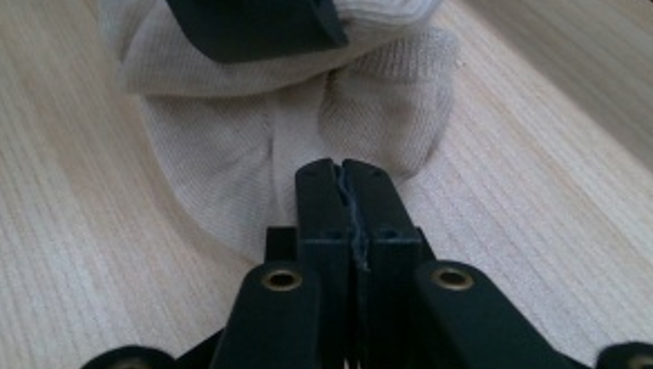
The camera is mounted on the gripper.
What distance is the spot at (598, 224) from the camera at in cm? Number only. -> 11.8
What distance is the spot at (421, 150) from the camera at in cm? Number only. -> 11.2
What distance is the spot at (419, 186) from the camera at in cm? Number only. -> 11.8
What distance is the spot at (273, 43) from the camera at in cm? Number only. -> 6.9
